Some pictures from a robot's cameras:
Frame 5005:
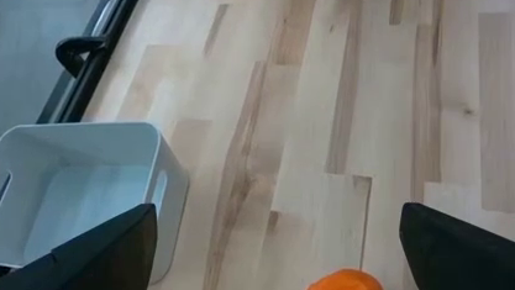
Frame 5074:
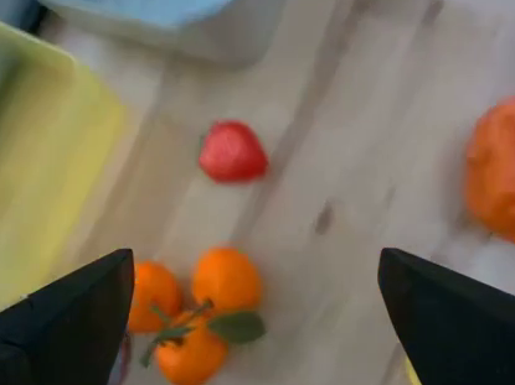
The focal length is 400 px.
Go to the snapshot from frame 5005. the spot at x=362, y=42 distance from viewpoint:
44.0 centimeters.
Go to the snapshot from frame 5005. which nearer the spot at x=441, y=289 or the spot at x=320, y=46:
The spot at x=441, y=289.
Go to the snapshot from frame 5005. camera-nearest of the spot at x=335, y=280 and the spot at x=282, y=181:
The spot at x=335, y=280.
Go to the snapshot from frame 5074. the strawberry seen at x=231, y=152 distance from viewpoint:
24.9 centimeters.
